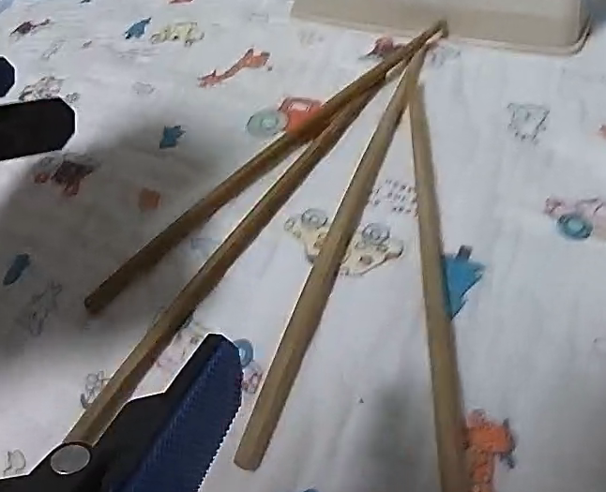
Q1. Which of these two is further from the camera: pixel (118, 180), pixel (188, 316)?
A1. Pixel (118, 180).

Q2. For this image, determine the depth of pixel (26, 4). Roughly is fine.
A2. About 0.53 m.

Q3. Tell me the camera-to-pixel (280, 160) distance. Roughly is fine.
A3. About 0.27 m.

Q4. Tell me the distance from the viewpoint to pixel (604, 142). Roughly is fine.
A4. About 0.23 m.

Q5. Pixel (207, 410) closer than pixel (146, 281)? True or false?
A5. True.

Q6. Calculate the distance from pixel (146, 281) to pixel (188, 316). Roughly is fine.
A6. About 0.03 m.

